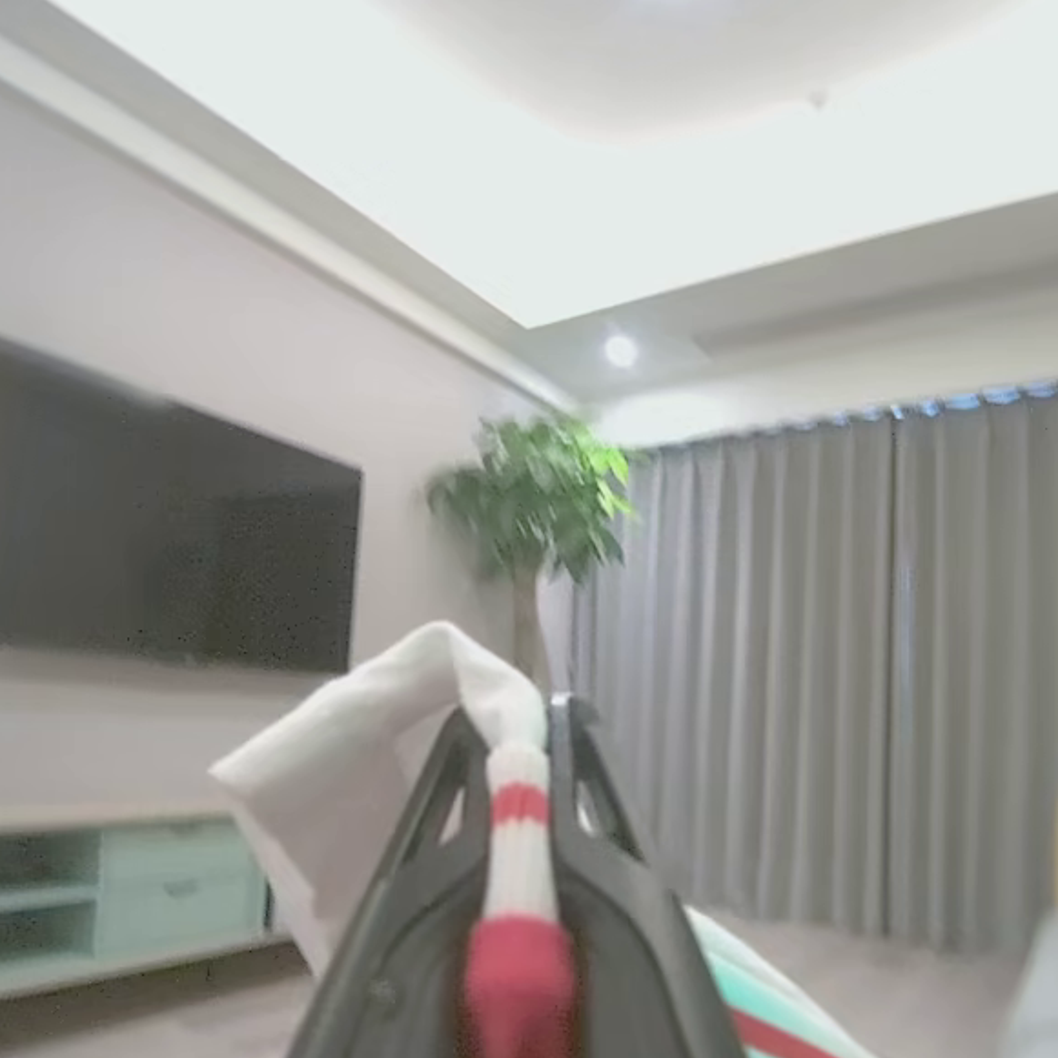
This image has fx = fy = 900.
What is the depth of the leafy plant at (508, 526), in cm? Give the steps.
Real span: about 69.8 cm
Opposite edges: (429, 485), (592, 571)
Apparent span = sqrt((592 - 429)^2 + (571 - 485)^2) = 184 px
Distance from the camera = focal length * real span / apparent span = 900 * 69.8 / 184 = 341.4 cm
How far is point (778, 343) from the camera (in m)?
3.65
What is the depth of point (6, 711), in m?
2.16
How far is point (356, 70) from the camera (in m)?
2.45
